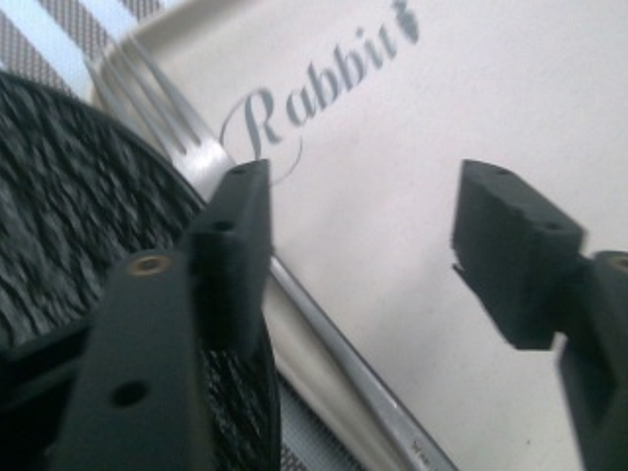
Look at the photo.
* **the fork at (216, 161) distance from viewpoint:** 14.9cm
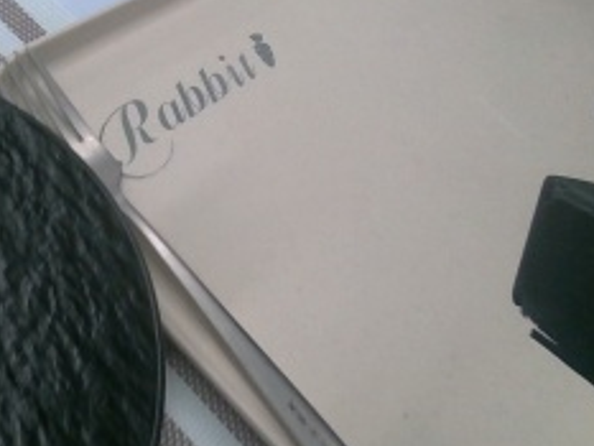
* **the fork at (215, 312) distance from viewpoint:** 18.4cm
